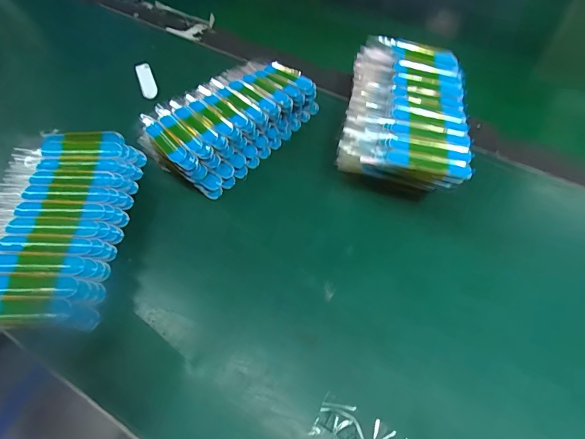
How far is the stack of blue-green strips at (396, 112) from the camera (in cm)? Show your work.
Opposite edges: (404, 40), (404, 185)
True size ≈ 12.9 cm
Size in the image = 185 - 40 = 145 px
Focal length ≈ 400 px
Distance = focal length * true size / size in the image = 400 * 12.9 / 145 = 35.6 cm
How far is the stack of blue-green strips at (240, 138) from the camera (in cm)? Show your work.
Opposite edges: (166, 169), (289, 68)
True size ≈ 15.2 cm
Size in the image = sqrt((289 - 166)^2 + (169 - 68)^2) = 159 px
Distance = focal length * true size / size in the image = 400 * 15.2 / 159 = 38.2 cm
